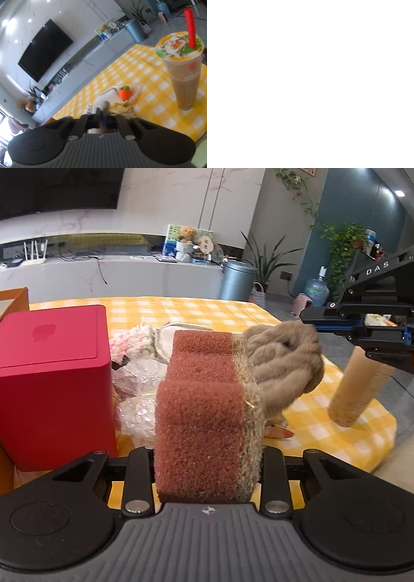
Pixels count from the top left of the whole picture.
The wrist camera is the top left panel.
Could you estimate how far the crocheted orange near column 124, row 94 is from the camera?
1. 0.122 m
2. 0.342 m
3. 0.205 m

2

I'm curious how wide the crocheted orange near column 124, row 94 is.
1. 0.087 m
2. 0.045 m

2

